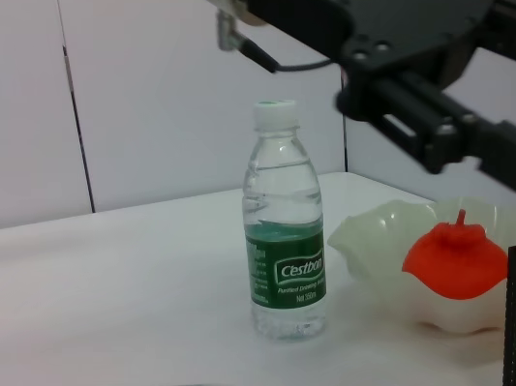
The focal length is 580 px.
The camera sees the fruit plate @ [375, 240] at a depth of 547 mm.
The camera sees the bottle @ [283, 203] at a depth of 415 mm.
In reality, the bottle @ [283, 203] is 57 mm wide.
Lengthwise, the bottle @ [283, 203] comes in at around 177 mm.
